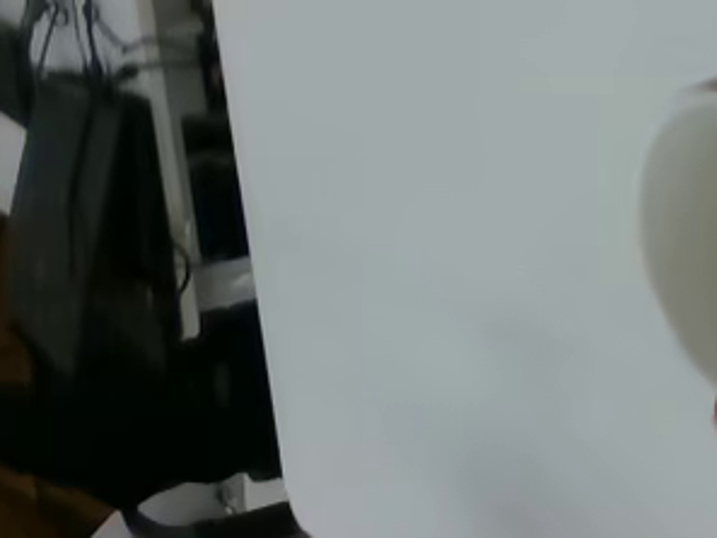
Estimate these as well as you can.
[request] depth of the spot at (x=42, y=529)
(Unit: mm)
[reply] 2558 mm.
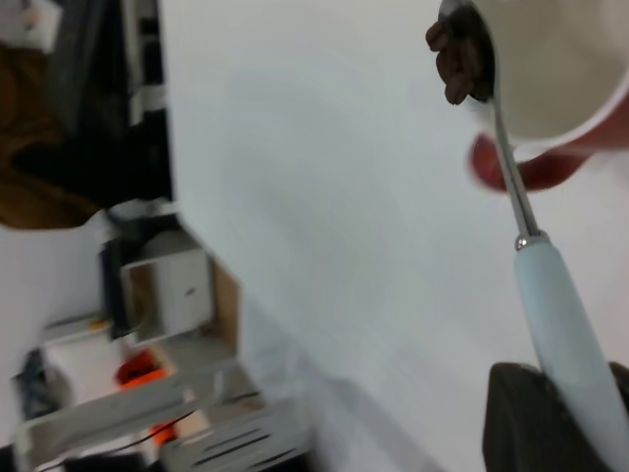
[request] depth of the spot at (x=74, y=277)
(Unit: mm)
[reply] 3530 mm.
